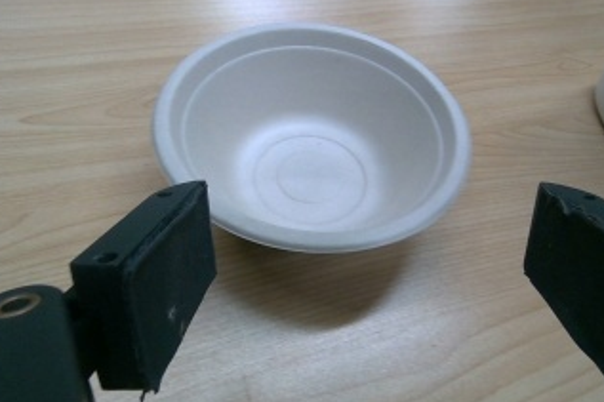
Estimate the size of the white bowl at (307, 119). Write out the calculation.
Actual span: about 13.0 cm
Edges: (155, 139), (469, 139)
Span in pixels = 469 - 155 = 314 px
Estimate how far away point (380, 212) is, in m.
0.194
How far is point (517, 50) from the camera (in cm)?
31.2
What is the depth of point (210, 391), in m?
0.152
